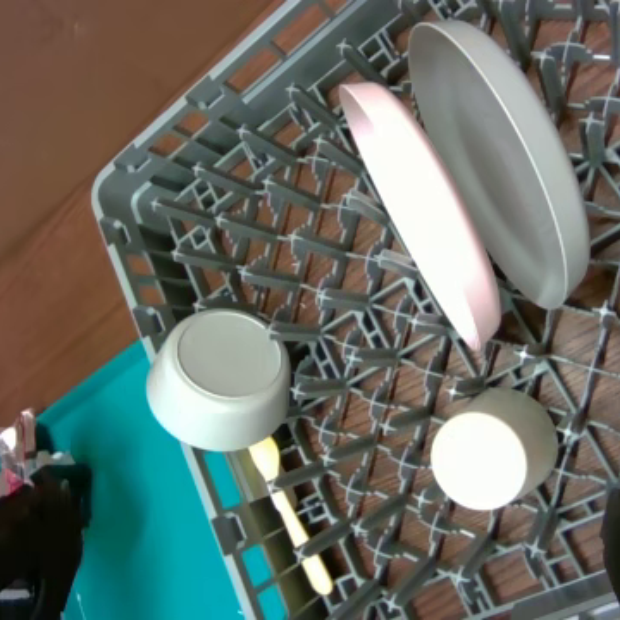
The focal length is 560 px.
- Distance the end effector must still advance to come level with the bowl at 217,378?
- 28.6 centimetres
- The gripper tips — how far from the yellow spoon?
- 39.3 centimetres
- How far left or right of the fingertips is the bowl at 217,378?
- 9.4 centimetres to the left
